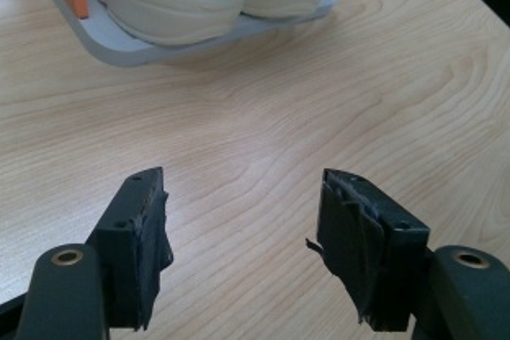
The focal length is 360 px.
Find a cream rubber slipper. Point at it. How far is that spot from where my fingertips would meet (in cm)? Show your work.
Where the fingertips would meet: at (239, 197), depth ≈ 11.2 cm
Cream rubber slipper: at (170, 20), depth ≈ 20.1 cm
Ahead = object depth - fingertip depth = 20.1 - 11.2 = 8.9 cm
Right of the fingertips ≈ -3.1 cm
Down from the fingertips ≈ -9.9 cm
Straight-line distance = sqrt(ahead^2 + right^2 + down^2) = sqrt(8.9^2 + (-3.1)^2 + (-9.9)^2) = 13.7 cm
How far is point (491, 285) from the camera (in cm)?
6.0
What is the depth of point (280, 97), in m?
0.252
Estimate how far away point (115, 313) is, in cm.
7.9
